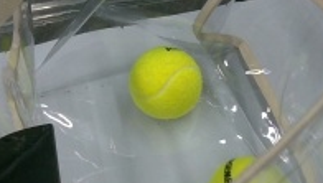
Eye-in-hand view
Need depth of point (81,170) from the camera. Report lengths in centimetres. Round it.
33 centimeters
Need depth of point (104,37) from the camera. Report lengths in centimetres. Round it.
40 centimeters
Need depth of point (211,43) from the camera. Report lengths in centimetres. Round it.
38 centimeters
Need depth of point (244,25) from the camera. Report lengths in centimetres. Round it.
41 centimeters
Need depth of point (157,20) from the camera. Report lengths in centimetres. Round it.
41 centimeters
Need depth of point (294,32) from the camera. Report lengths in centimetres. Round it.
40 centimeters
